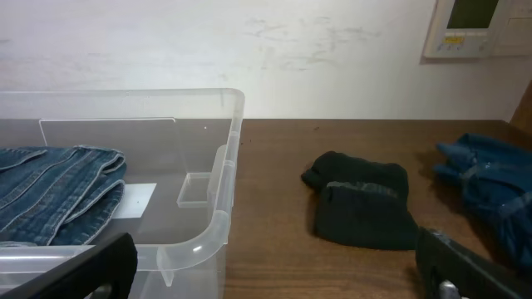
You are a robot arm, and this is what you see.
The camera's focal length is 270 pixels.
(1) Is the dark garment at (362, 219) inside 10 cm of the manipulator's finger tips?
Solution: No.
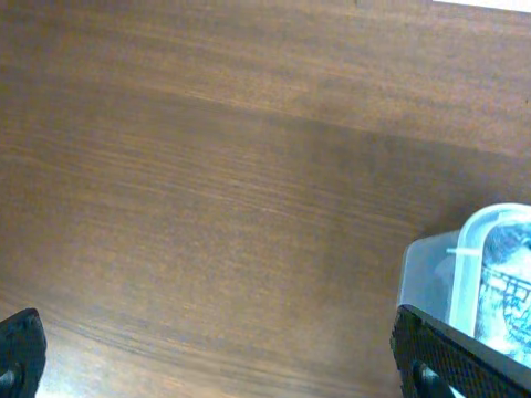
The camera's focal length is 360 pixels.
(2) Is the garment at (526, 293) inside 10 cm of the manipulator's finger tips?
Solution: No.
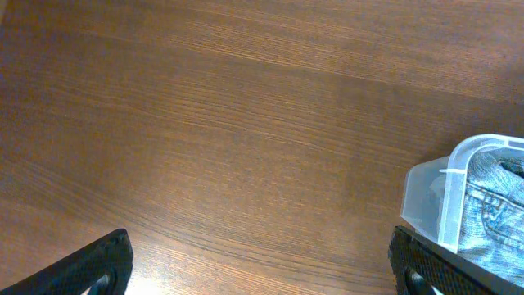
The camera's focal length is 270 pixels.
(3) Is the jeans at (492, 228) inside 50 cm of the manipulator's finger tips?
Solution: Yes.
